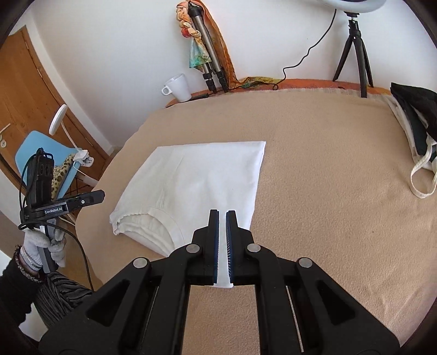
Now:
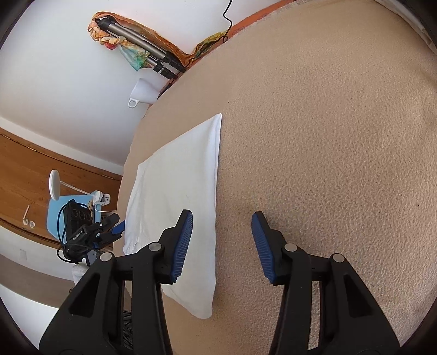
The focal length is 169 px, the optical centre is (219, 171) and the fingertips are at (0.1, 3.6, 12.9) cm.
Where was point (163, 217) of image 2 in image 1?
[191, 203]
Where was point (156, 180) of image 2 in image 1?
[185, 167]
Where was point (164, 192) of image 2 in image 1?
[195, 180]
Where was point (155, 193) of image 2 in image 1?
[181, 178]
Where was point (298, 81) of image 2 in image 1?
[324, 149]
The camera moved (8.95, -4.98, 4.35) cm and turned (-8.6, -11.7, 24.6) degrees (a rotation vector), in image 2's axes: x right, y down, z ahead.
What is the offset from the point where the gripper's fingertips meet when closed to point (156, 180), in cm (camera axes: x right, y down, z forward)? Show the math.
Match in image 1: (185, 167)
Lens distortion: small
Corrected for the turn = (185, 167) rotated by (8.6, 11.7, -24.6) degrees = (215, 150)
Parallax in x = 215 - 156 = 59 px
Pixels from centre = 215 - 219 = -4 px
Depth = (focal length · move right - pixels from centre · move ahead) / parallax = (169 · 8.95 - (-4) · 4.35) / 59 = (1512.55 - (-17.4)) / 59 = 1529.95 / 59 = 25.9 cm
Right of the camera ≈ -10.1 cm
Down from the camera ≈ 1.4 cm
Offset = (right, down, depth) - fingertips = (-10.1, 1.4, 25.9) - (0.1, 3.6, 12.9) = (-10.2, -2.2, 13.0) cm
Between the fingers? no
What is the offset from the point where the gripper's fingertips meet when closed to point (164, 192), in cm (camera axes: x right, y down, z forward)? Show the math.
Match in image 1: (195, 180)
Lens distortion: small
Corrected for the turn = (195, 180) rotated by (8.6, 11.7, -24.6) degrees = (229, 157)
Parallax in x = 229 - 164 = 65 px
Pixels from centre = 229 - 219 = 10 px
Depth = (focal length · move right - pixels from centre · move ahead) / parallax = (169 · 8.95 - 10 · 4.35) / 65 = (1512.55 - 43.5) / 65 = 1469.05 / 65 = 22.6 cm
Right of the camera ≈ -7.7 cm
Down from the camera ≈ 3.0 cm
Offset = (right, down, depth) - fingertips = (-7.7, 3.0, 22.6) - (0.1, 3.6, 12.9) = (-7.8, -0.6, 9.7) cm
Between the fingers? no
